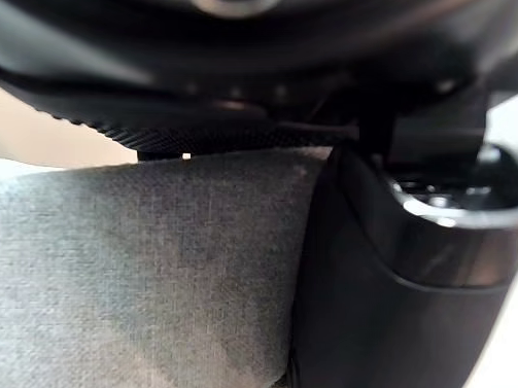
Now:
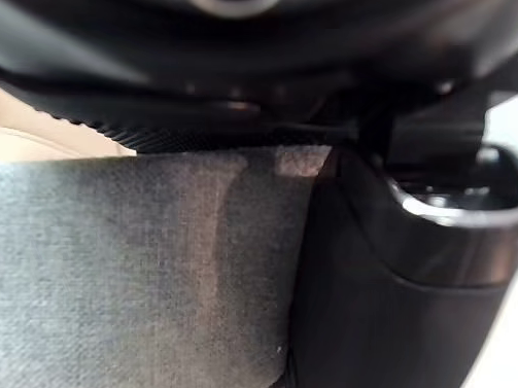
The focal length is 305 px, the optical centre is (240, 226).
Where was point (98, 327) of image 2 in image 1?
moved
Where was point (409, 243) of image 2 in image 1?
on the gripper
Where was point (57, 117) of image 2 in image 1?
on the gripper
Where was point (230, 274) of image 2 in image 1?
moved
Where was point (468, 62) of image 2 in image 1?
on the gripper
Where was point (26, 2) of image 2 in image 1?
on the gripper
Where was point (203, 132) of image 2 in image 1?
on the gripper
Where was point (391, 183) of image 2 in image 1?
on the gripper
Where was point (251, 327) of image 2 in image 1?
moved
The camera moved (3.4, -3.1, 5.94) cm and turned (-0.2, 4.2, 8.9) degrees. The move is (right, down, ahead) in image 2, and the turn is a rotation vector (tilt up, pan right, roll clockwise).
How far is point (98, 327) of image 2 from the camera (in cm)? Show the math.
Same point in image 1: it moved, so can't triangulate
Depth ≈ 6.3 cm
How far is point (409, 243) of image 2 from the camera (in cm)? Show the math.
Same point in image 1: it moves with the camera, so can't triangulate
Depth ≈ 4.7 cm
